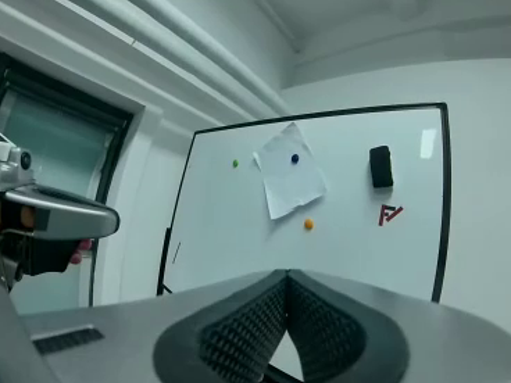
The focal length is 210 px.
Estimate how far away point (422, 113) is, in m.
0.54
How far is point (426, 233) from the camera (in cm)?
45.0
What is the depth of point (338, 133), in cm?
67.3
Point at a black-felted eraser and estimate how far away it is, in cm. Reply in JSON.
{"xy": [381, 157], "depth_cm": 53.4}
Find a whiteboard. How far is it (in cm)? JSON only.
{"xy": [222, 233], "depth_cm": 81.4}
